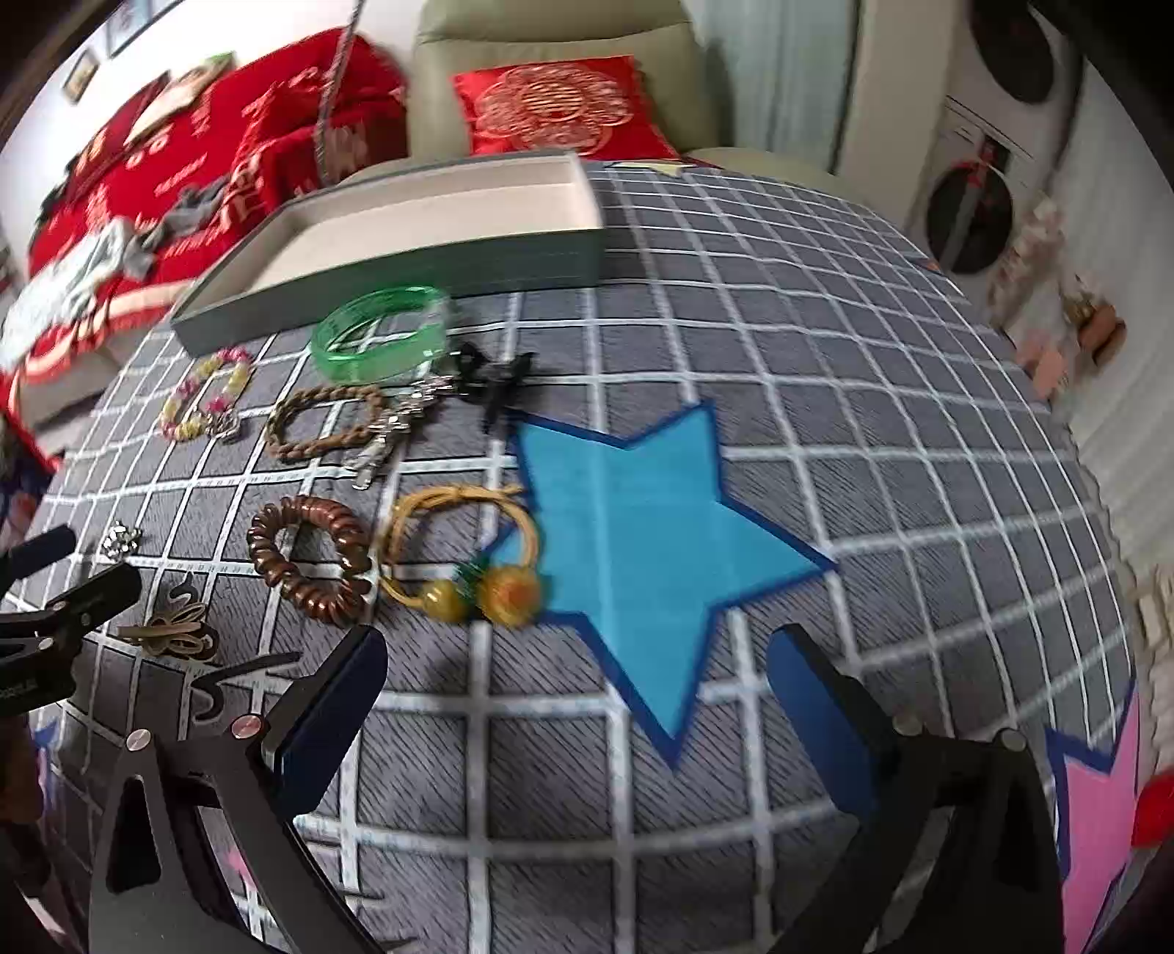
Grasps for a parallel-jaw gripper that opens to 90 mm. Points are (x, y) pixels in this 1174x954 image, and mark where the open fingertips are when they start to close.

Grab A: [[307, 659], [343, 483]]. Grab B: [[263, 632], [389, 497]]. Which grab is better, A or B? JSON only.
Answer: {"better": "B", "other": "slips"}

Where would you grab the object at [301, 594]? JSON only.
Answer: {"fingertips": [[242, 569], [404, 534]]}

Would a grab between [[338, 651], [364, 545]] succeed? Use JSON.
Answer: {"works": false, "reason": "misses"}

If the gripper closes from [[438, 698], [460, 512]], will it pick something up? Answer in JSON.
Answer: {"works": true}

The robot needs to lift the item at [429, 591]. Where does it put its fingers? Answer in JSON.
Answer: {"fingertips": [[456, 656], [462, 541]]}

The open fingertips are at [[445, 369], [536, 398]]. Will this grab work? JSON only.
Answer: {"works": true}

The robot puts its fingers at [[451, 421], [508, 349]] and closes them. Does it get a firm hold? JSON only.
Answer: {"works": true}

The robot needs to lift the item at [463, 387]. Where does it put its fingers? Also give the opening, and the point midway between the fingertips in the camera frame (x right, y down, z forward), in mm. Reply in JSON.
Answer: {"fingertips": [[441, 371], [538, 398]], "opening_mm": 48, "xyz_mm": [-36, -49, 181]}

